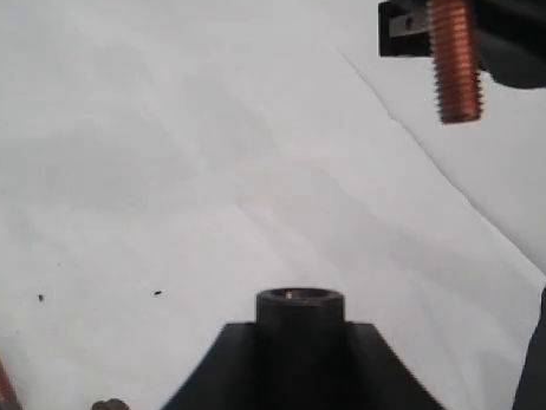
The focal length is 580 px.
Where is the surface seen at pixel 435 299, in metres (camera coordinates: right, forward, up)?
(0.137, 0.487, -0.080)

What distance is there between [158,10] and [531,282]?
47.2 cm

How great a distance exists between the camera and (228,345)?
0.338 ft

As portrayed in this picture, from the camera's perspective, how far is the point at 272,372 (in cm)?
10.3

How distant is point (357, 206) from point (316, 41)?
0.877 feet

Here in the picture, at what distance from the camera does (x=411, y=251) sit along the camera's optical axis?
1.691 feet

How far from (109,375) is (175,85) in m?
0.252

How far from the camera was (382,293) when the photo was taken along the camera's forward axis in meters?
0.445

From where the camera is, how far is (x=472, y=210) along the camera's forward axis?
65.5cm

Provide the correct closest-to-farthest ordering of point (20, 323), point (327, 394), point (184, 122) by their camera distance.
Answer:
point (327, 394)
point (20, 323)
point (184, 122)

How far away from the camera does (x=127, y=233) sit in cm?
33.4

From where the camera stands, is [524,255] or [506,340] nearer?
[506,340]

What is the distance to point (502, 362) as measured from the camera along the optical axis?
1.605ft

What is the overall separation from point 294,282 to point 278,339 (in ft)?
0.957

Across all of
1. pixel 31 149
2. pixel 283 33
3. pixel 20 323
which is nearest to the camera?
pixel 20 323

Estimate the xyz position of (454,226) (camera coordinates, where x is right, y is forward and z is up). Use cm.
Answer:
(18.9, 60.2, -2.2)

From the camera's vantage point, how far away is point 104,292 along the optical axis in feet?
0.986

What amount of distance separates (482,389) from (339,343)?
1.281ft

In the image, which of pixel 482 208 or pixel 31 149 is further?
pixel 482 208

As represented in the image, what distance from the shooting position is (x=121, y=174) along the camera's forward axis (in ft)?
1.186

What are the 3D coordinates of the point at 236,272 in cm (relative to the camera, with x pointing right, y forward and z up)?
(-2.3, 36.6, -4.2)

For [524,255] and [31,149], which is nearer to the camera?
[31,149]

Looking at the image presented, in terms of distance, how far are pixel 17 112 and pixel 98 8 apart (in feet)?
0.511
